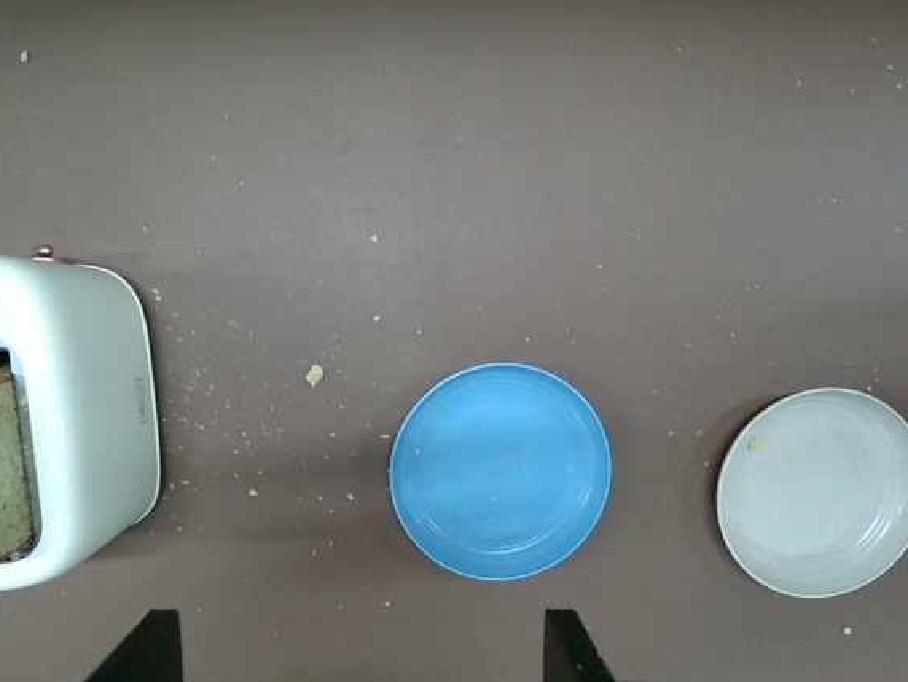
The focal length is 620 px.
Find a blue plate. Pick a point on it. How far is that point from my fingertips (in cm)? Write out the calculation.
Where the fingertips would meet: pixel (364, 622), depth ~ 16.4 cm
Blue plate: pixel (500, 472), depth ~ 56.6 cm
Forward = object depth - fingertip depth = 56.6 - 16.4 = 40.2 cm
Right of the fingertips ~ 10.0 cm
Down from the fingertips ~ 1.4 cm
Total distance = sqrt(forward**2 + right**2 + down**2) = sqrt(40.2**2 + 10.0**2 + 1.4**2) = 41.4 cm
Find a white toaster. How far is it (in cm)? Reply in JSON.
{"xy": [90, 413], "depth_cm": 42.1}
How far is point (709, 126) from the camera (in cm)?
54.4
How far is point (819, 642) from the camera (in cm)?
60.0
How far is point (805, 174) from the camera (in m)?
0.552
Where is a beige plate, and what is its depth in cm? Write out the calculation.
Location: (814, 491)
Edge pixels: (811, 389), (811, 598)
Size in pixels = 598 - 389 = 209 px
True size ~ 19.6 cm
Depth = focal length * true size / size in pixels = 620 * 19.6 / 209 = 58.1 cm
